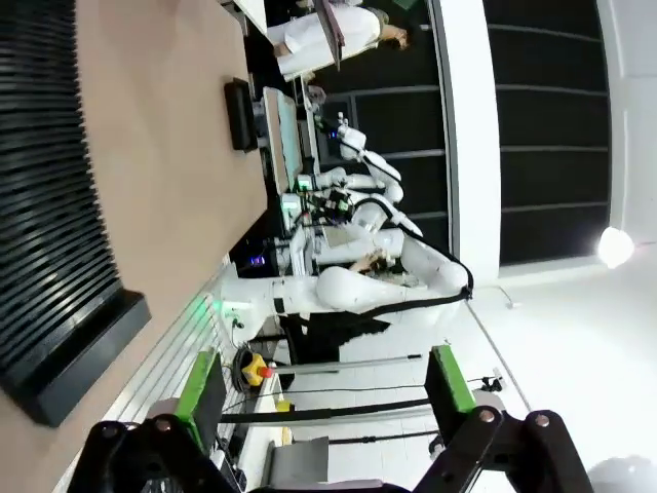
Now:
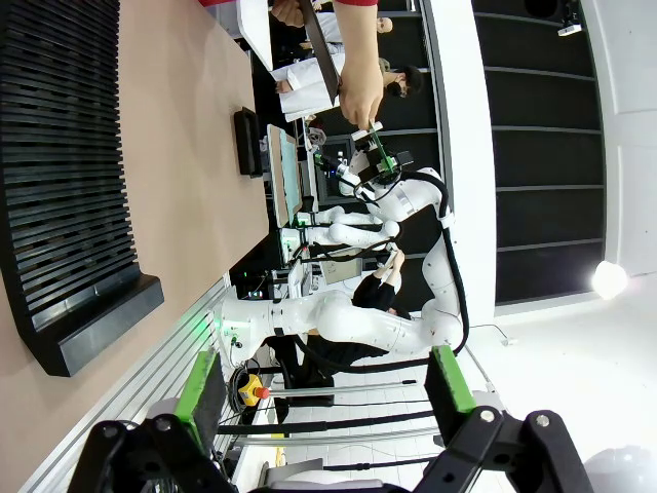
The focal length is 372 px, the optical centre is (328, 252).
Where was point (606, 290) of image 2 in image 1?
[611, 258]
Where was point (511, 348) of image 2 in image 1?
[516, 311]
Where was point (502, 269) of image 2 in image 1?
[506, 230]
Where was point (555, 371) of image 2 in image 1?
[559, 334]
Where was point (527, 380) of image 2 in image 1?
[531, 343]
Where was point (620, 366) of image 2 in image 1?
[624, 332]
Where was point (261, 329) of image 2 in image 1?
[262, 309]
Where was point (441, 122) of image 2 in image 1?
[444, 80]
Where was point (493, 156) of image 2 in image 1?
[497, 115]
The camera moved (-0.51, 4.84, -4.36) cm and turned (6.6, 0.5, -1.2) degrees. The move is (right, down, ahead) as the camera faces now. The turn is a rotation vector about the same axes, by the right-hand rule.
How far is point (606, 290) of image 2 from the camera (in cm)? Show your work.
Match in image 1: (611, 258)
Lens distortion: too large to triangulate
Depth ≈ 260.2 cm
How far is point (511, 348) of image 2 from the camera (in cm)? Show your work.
Match in image 1: (516, 311)
Lens distortion: too large to triangulate
Depth ≈ 436.6 cm
